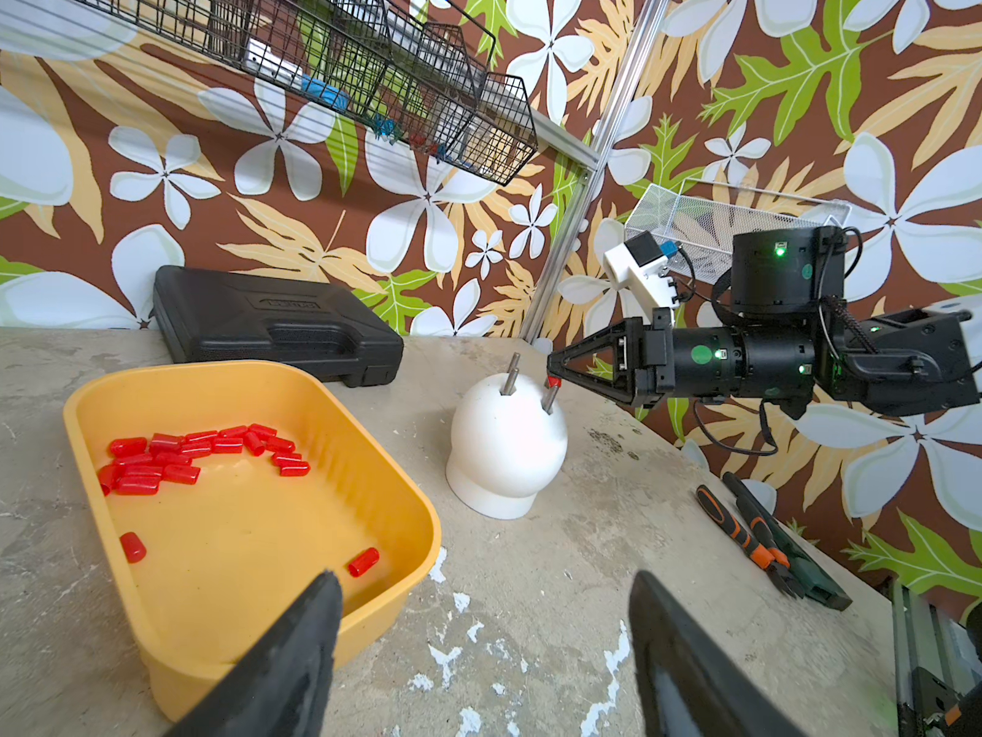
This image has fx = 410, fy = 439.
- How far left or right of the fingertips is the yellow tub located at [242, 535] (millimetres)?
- My estimate is 173 millimetres left.
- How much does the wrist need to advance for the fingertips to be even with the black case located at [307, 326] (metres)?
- 0.373 metres or so.
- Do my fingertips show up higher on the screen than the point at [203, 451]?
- No.
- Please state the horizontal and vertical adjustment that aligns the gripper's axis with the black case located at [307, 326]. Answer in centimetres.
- It's 20.7 centimetres left and 9.0 centimetres down in the gripper's frame.
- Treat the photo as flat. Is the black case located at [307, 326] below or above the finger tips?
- In the photo, the black case located at [307, 326] is above the finger tips.
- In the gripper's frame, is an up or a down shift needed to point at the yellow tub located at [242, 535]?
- To aim directly at the yellow tub located at [242, 535], the end effector must shift, in its own frame, down.
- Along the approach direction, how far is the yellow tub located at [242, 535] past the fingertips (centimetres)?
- Around 14.5 centimetres forward.
